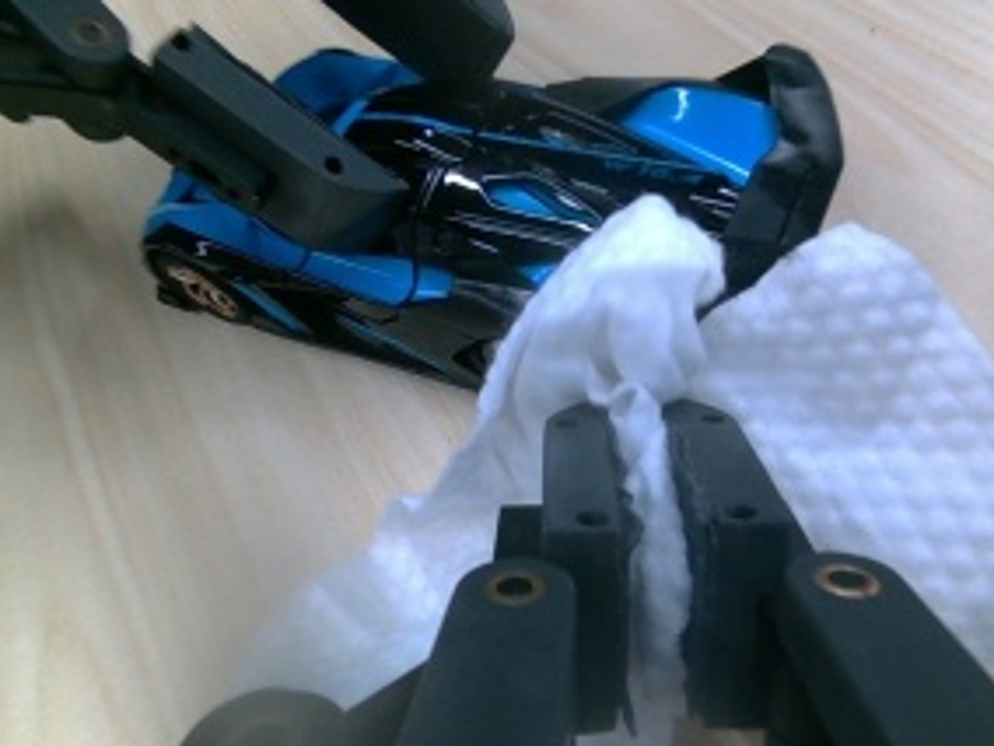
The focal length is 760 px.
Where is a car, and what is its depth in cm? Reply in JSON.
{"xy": [523, 159], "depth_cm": 13.2}
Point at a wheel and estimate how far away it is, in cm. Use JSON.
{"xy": [183, 274], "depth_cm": 16.0}
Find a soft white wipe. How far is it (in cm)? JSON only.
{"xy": [918, 467], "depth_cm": 8.0}
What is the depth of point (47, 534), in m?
0.151
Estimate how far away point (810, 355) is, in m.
0.084
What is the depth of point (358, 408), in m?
0.152
